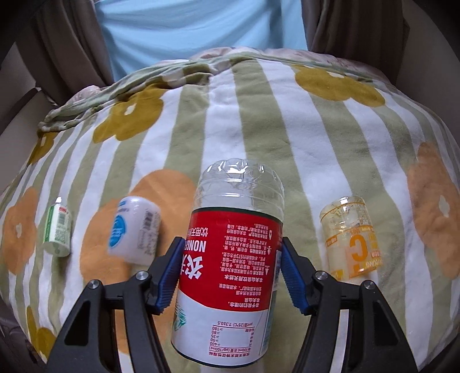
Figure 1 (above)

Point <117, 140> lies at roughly 13.5 inches from the camera.
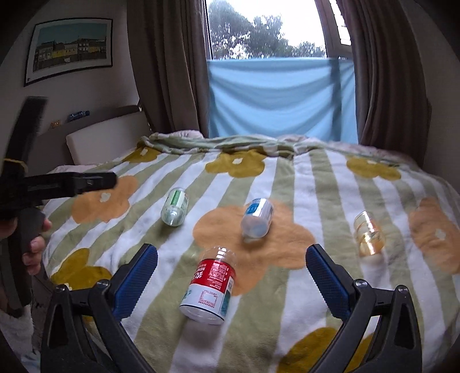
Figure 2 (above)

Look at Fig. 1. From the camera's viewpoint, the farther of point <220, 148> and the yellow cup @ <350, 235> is point <220, 148>.
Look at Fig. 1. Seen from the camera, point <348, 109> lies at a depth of 10.2 inches.
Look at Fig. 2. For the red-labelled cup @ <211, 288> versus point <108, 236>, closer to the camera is the red-labelled cup @ <211, 288>.
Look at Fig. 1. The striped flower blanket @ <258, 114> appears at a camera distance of 11.5 inches.
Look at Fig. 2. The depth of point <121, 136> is 38.3 inches.
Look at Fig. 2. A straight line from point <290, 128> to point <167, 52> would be 40.4 inches long.
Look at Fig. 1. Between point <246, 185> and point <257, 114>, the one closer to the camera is point <246, 185>.
